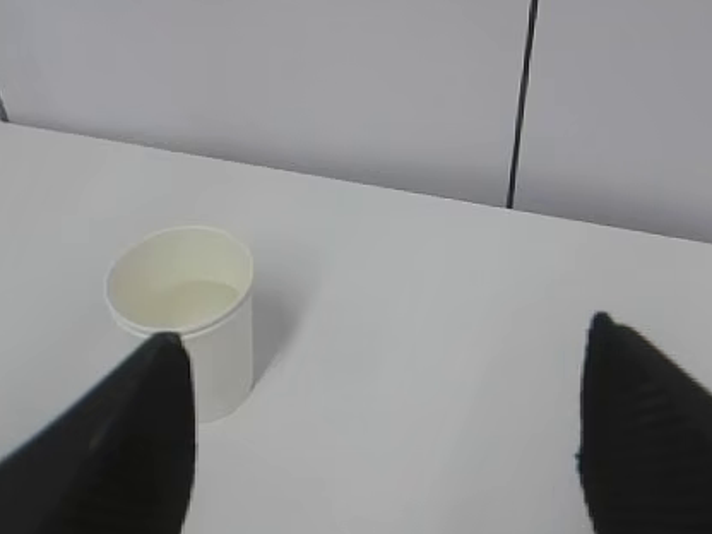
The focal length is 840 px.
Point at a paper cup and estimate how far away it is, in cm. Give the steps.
Location: (182, 283)
Opposite edges: (144, 240), (252, 369)
Size in pixels = √((252 - 144)² + (369 - 240)²) = 168 px
True size ≈ 8.9 cm
Distance = focal length · true size / size in pixels = 840 · 8.9 / 168 = 44.5 cm
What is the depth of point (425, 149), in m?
0.590
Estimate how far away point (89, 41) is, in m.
0.602
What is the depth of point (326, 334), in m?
0.502
